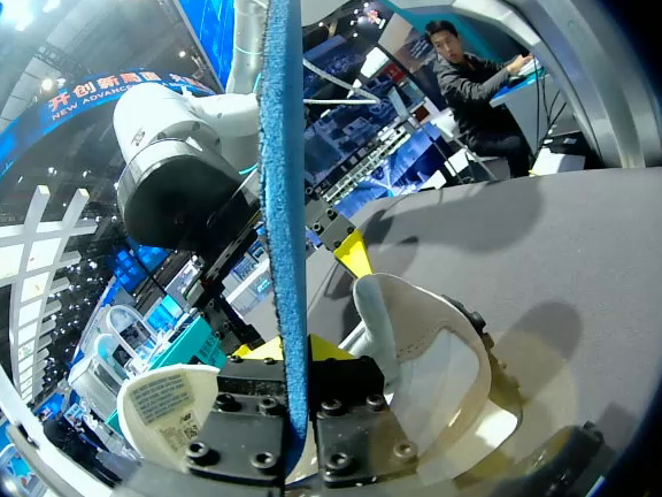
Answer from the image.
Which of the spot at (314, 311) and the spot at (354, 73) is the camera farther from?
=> The spot at (354, 73)
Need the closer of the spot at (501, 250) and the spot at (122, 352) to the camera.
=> The spot at (501, 250)
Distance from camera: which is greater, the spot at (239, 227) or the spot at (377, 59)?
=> The spot at (377, 59)
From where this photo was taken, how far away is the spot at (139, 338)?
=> ~3.78 meters
